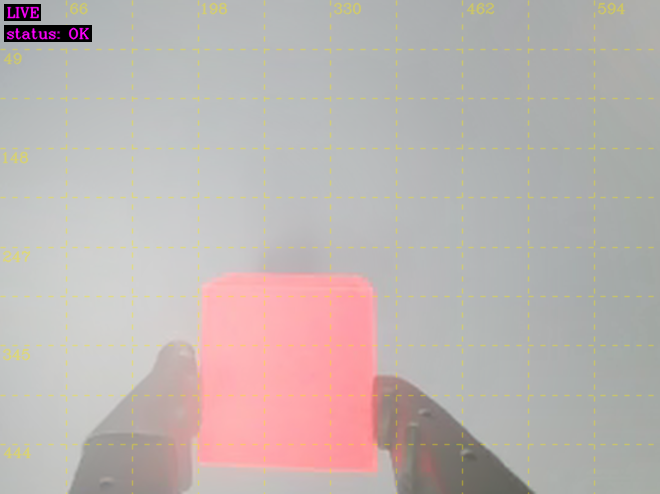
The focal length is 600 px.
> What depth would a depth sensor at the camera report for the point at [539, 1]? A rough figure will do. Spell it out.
eighteen centimetres
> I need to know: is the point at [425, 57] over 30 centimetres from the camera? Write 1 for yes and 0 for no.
0
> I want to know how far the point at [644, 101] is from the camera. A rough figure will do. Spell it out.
nineteen centimetres
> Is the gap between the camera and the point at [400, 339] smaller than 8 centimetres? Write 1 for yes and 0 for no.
0
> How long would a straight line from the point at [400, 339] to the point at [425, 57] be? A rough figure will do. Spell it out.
nine centimetres
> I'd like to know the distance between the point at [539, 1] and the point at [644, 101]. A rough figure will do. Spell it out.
four centimetres
